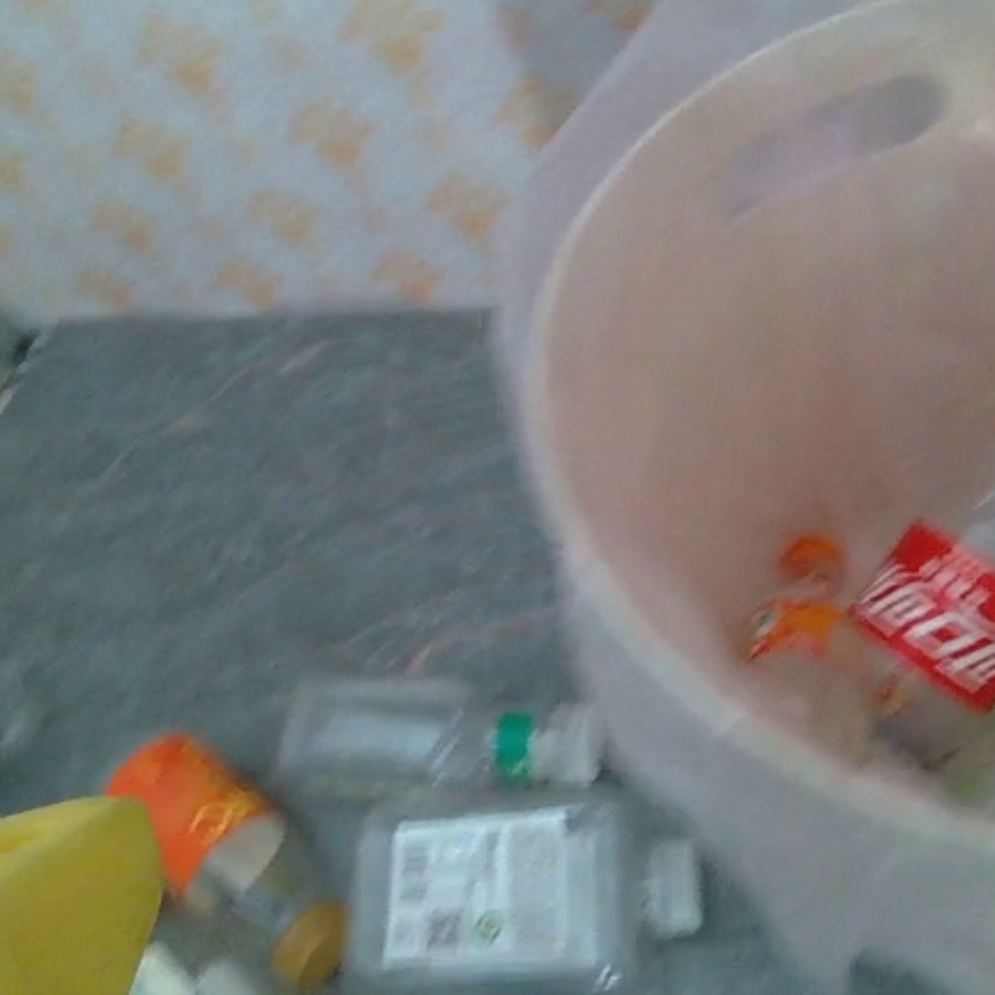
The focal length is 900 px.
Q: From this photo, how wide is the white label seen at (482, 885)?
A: 85 millimeters
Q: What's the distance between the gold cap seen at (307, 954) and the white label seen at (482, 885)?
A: 94 millimeters
